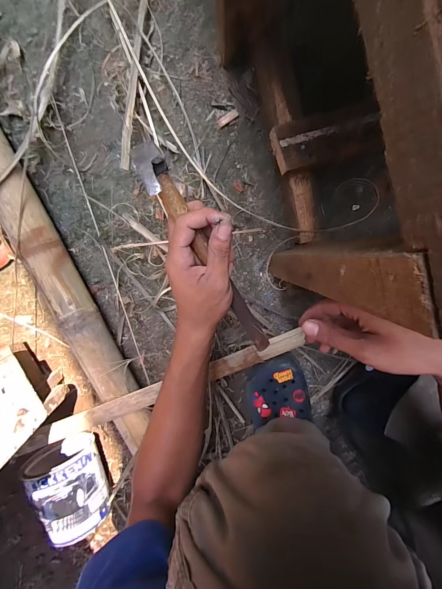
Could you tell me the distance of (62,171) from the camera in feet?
1.584

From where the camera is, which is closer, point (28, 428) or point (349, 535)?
point (349, 535)

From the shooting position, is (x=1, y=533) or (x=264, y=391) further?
(x=1, y=533)

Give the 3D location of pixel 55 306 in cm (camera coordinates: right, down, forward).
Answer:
(-24.7, 1.8, 45.7)

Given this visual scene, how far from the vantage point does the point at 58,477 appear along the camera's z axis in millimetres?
478

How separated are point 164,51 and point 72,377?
1.829 ft

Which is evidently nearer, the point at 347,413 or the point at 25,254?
the point at 25,254

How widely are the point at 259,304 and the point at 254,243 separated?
0.104 metres

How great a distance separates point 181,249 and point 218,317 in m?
0.081

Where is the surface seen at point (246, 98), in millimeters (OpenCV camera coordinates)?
(40, -306, 477)

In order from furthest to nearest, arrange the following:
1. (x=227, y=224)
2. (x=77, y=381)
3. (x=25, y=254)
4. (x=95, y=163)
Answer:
(x=77, y=381), (x=95, y=163), (x=25, y=254), (x=227, y=224)

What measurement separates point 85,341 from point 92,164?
280 mm

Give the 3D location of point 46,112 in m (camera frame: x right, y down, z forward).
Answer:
(-0.263, -0.273, 0.460)

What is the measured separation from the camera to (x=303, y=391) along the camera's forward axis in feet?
1.671

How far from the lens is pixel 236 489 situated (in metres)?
0.183

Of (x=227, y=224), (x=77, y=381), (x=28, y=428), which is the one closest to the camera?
(x=227, y=224)

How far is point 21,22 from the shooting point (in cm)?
45.7

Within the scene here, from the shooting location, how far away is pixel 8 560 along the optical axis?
22.93 inches

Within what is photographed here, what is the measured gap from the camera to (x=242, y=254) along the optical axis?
1.704 feet

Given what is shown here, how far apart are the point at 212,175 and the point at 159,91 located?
0.149 meters

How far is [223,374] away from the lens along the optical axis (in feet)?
1.588

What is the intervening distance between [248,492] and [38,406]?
37.0cm

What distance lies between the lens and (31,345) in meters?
0.527
